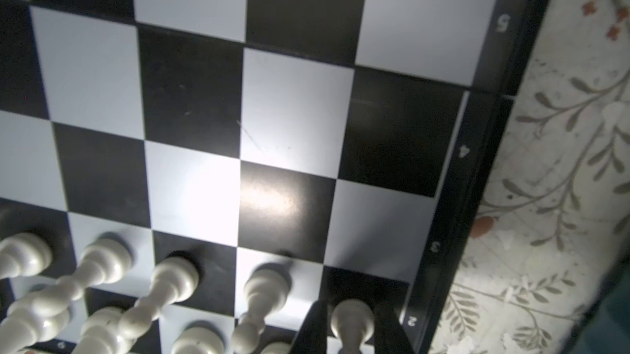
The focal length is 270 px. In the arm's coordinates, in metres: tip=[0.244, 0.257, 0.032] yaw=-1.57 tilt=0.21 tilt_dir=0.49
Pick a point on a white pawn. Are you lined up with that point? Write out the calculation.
White pawn: pixel (352, 319)
Spot straight below the gripper: (349, 316)
Offset right in the image ≈ 0.001 m
Offset up in the image ≈ 0.000 m
Image right, in the arm's axes = (cos(yaw), sin(yaw)) = (cos(-1.57), sin(-1.57)) = (0.001, -1.000)
Image up, in the arm's axes = (-sin(yaw), cos(yaw)) = (1.000, 0.001)
Move = offset right * image right + offset up * image up = 0.001 * (0.001, -1.000) + 0.000 * (1.000, 0.001) = (0.000, -0.001) m
New position = tip + move = (0.244, 0.257) + (0.000, -0.001) = (0.244, 0.256) m
Distance to move = sqrt(0.000^2 + (-0.001)^2) = 0.001 m
Lined up (within 0.02 m)? 0.001 < 0.02, so yes
